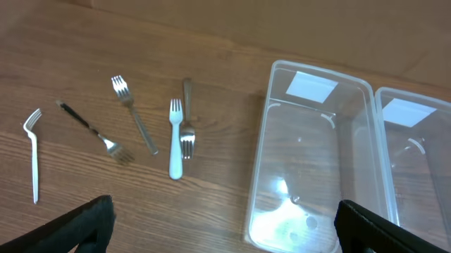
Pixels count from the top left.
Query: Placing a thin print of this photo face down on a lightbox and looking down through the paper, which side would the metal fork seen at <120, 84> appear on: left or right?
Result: right
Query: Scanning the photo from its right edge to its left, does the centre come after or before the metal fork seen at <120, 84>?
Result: before
